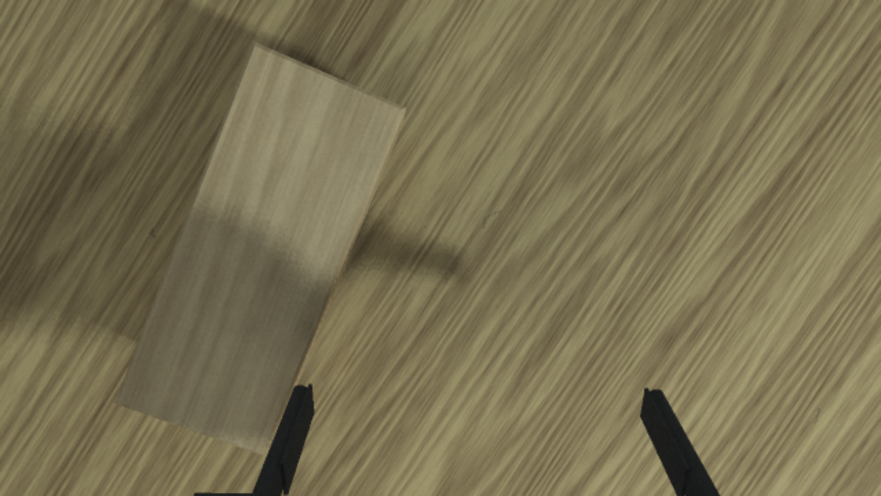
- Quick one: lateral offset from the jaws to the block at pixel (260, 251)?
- Close to 6.5 centimeters left.
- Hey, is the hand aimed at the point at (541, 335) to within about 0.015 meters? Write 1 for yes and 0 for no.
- 0
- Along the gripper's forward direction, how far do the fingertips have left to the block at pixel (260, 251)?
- Around 2.3 centimeters forward.
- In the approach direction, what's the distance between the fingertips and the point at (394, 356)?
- 6.1 centimeters more.
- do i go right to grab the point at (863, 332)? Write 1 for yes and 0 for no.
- 1
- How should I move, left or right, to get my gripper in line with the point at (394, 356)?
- Left, as far as I can tell.
